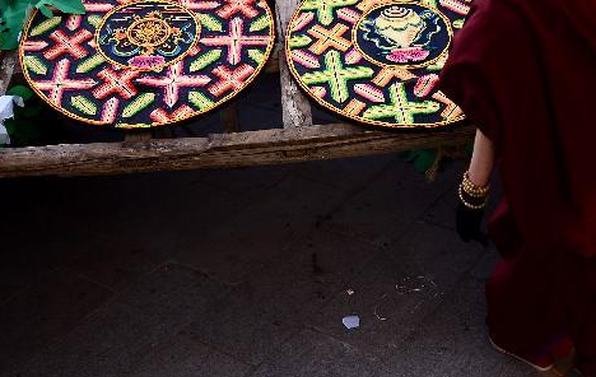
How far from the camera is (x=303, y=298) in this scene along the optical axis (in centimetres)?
340

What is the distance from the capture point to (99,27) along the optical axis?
317 centimetres

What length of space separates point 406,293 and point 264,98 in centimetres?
192

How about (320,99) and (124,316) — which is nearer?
(320,99)

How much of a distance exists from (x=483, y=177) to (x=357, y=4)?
0.98 m

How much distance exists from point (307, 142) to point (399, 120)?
1.08ft

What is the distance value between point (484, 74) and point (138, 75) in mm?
1327

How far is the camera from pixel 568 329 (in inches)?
109

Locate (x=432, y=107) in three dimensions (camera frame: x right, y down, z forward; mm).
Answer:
(470, -282, 2775)

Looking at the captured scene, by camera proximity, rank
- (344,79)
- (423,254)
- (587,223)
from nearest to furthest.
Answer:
(587,223), (344,79), (423,254)

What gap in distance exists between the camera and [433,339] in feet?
10.3

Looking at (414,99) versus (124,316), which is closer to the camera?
(414,99)

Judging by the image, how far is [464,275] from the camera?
11.2 feet

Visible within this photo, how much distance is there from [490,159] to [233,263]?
1.49 metres

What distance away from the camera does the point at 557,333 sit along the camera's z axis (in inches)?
110

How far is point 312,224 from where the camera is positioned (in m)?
3.82

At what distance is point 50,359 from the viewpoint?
325 centimetres

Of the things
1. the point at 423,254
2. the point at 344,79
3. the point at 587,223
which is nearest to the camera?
the point at 587,223

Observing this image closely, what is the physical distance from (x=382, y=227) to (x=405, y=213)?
15 centimetres

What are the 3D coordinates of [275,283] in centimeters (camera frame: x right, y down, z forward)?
(-9, 40, 350)

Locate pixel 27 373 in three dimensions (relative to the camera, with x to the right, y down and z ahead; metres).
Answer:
(-1.01, 0.69, 3.20)

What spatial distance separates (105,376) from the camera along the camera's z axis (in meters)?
3.15

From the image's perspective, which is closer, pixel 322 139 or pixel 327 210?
pixel 322 139
